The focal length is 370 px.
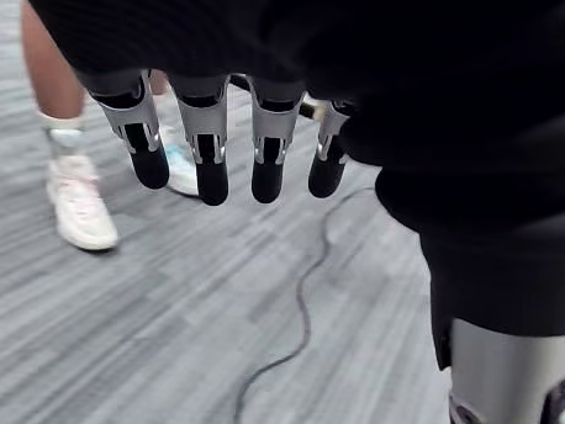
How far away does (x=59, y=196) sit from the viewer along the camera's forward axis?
822 mm

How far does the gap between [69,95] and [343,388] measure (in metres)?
0.79

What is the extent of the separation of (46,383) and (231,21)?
0.67 metres

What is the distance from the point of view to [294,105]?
0.492 ft

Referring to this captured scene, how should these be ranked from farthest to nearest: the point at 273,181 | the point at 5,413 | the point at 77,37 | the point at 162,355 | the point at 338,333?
the point at 338,333, the point at 162,355, the point at 5,413, the point at 273,181, the point at 77,37

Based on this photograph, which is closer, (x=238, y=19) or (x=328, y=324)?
(x=238, y=19)

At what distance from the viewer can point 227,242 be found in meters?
0.91

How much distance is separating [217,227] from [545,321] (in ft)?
3.00

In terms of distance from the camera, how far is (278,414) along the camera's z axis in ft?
1.99

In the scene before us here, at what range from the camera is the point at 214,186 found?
0.20m

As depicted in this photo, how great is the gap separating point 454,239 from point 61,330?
72.8 cm

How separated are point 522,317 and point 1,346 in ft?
2.44

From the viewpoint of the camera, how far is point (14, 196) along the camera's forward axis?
2.809 feet

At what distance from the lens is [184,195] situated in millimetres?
1024

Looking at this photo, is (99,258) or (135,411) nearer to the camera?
(135,411)

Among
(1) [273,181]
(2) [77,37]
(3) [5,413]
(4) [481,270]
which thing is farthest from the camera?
(3) [5,413]

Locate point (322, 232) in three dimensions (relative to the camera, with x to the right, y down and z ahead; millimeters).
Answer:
(112, 58, 1035)

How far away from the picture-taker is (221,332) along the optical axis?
708 mm

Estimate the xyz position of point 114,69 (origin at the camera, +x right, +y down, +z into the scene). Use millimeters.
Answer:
(-42, -35, 98)

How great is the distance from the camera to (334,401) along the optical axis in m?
0.65

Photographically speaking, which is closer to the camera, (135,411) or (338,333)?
(135,411)

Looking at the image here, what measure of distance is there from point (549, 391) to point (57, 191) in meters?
0.93

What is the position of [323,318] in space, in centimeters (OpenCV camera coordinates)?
(9.0, 23.3, 79.4)
